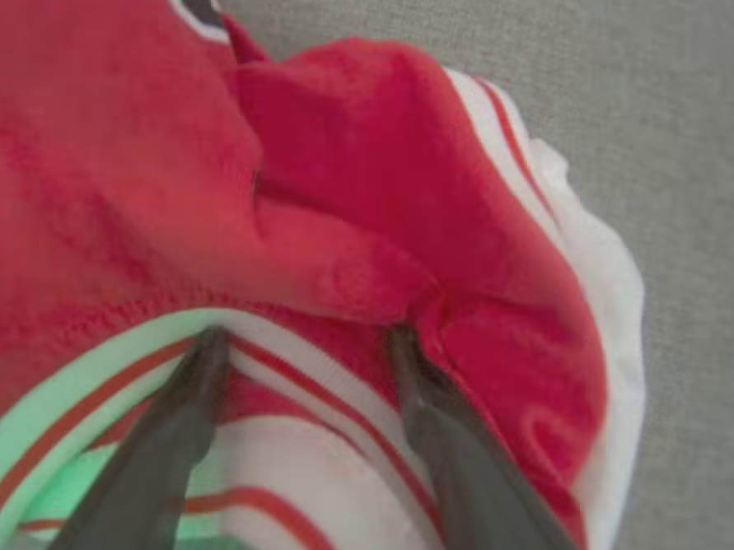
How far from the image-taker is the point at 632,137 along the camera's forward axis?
14.1 centimetres

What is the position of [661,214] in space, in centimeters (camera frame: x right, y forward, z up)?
(9.3, 13.8, 1.9)

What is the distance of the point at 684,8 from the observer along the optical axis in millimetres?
154

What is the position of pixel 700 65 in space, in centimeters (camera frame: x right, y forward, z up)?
(11.7, 15.0, 7.4)

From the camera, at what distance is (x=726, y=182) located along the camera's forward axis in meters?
0.14

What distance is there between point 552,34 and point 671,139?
0.05m

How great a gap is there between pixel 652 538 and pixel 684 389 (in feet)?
0.15

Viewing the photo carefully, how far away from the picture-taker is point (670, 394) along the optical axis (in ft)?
0.43

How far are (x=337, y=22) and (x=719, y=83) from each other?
13.6 cm

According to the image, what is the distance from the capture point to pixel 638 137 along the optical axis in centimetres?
14.1

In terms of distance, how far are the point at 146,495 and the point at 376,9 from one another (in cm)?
15.1

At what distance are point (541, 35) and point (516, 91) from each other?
0.082 ft

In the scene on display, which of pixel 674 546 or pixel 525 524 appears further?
pixel 674 546

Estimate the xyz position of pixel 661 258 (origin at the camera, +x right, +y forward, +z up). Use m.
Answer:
(0.091, 0.136, 0.005)

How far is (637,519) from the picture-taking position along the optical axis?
125 mm

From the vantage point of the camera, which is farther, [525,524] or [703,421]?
[703,421]

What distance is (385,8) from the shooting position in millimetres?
137

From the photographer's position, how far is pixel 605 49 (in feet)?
0.48

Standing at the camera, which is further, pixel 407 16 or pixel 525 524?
pixel 407 16

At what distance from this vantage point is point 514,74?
13.9 centimetres
